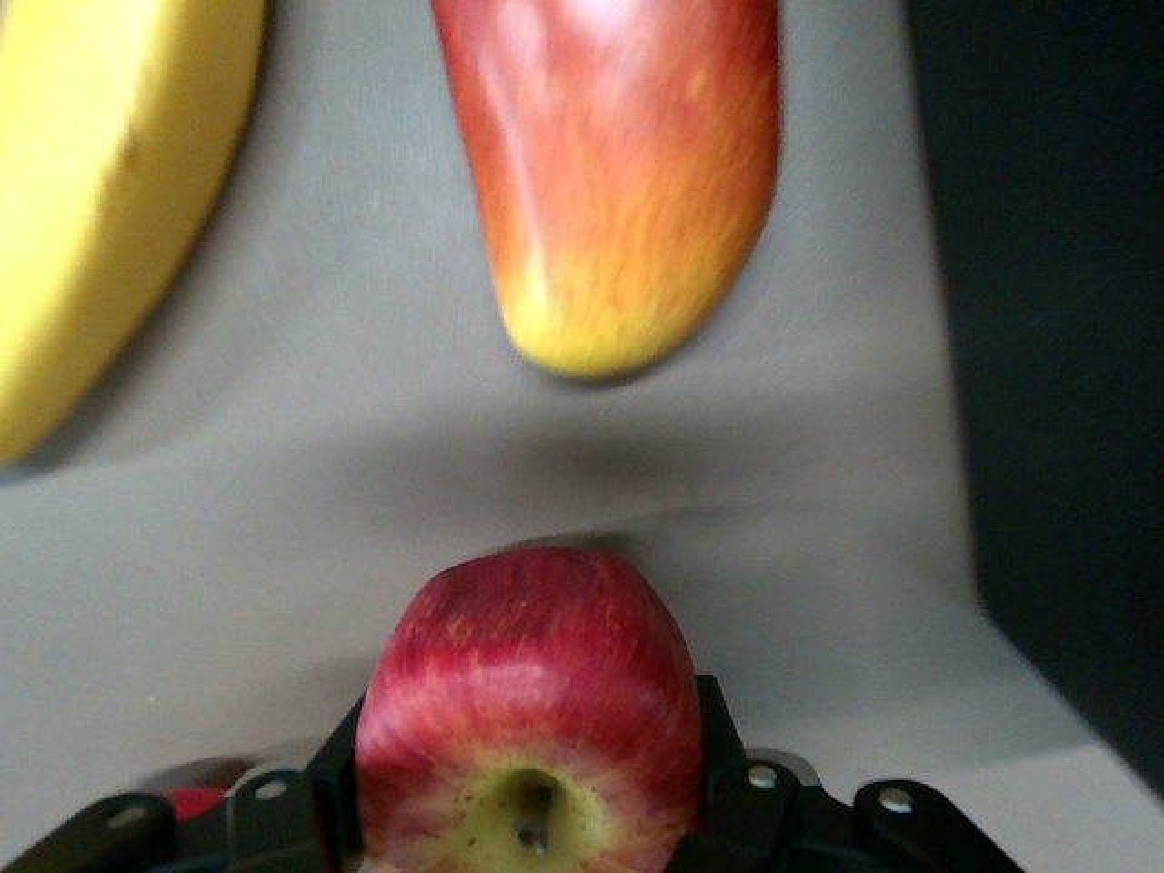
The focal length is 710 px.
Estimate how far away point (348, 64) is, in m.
0.157
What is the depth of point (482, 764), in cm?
12.0
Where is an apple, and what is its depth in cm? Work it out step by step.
Position in the image: (528, 735)
Edges: (362, 710), (697, 710)
Apparent size = 697 - 362 = 335 px
Actual size ~ 6.1 cm
Depth = focal length * actual size / apparent size = 710 * 6.1 / 335 = 12.9 cm
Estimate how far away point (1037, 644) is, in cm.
16.3
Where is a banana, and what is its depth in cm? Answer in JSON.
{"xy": [128, 95], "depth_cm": 12.9}
